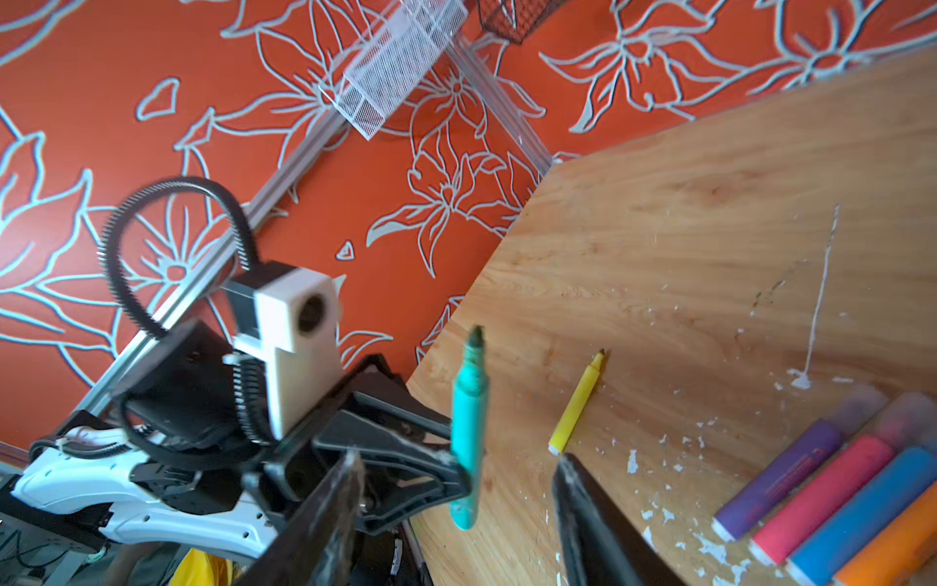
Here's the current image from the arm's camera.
Going 0.48 m along the direction the fingers point: short of the yellow pen located at (577, 404) still? Answer: No.
How far forward until the jaws are level with the purple pen located at (824, 436)? Tell me briefly. Answer: 0.086 m.
Relative to where the hand is now, is the purple pen located at (824, 436) left or right? Answer in a sentence. Answer: For the purple pen located at (824, 436), it's right.
If I wanted my jaws lined up with the yellow pen located at (577, 404), how far would I slide sideways? Tell me briefly. Answer: 0.136 m right, approximately.
